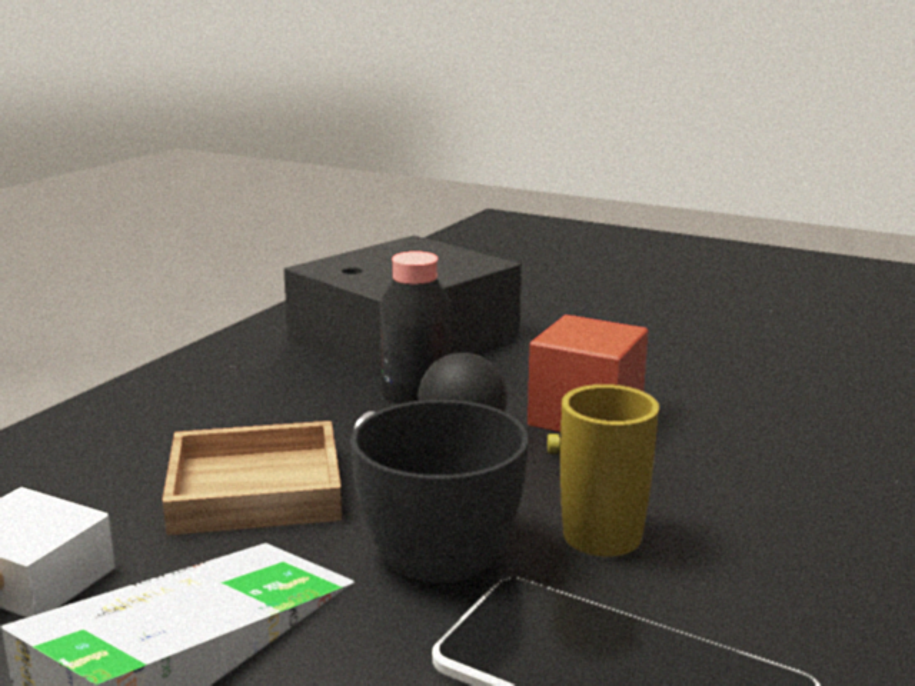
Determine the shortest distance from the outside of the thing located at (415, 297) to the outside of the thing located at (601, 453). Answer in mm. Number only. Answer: 170
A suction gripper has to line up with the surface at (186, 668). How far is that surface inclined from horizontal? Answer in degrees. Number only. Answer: 90
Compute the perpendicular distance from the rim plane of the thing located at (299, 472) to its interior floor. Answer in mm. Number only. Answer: 16
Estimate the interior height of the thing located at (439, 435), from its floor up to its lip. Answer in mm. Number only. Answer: 65
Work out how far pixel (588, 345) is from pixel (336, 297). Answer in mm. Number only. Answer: 212
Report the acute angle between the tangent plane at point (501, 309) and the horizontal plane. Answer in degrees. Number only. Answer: 90
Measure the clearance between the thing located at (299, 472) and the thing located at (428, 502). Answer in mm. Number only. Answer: 24
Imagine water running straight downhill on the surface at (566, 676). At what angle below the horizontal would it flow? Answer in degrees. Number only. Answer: 0
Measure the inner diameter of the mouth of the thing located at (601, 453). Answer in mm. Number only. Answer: 43
